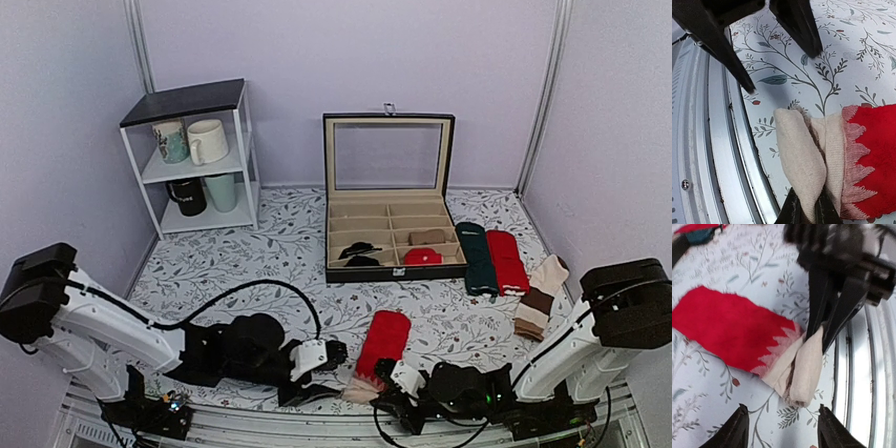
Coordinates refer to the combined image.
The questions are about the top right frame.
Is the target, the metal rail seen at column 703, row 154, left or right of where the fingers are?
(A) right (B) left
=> B
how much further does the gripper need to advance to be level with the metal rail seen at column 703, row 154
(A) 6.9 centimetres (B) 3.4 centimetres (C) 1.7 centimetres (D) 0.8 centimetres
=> B
